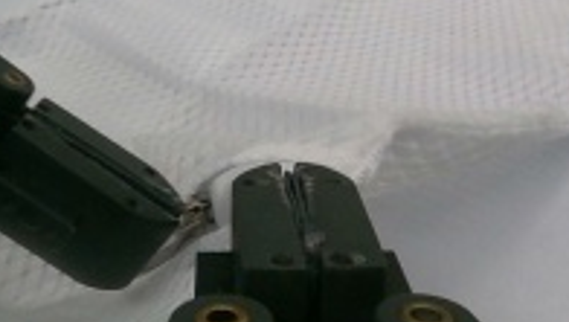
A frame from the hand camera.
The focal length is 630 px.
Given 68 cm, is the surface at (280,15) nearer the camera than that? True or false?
true
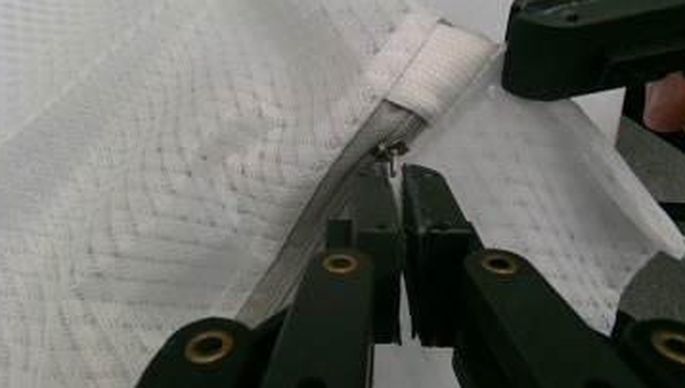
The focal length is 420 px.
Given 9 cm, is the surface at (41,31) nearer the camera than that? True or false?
false
